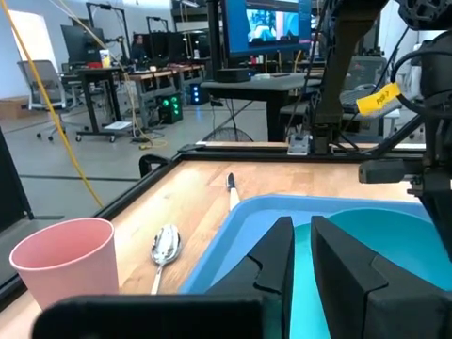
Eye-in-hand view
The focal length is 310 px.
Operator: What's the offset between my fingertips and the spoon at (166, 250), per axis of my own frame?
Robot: left by 15.4 cm, down by 18.7 cm, forward by 26.0 cm
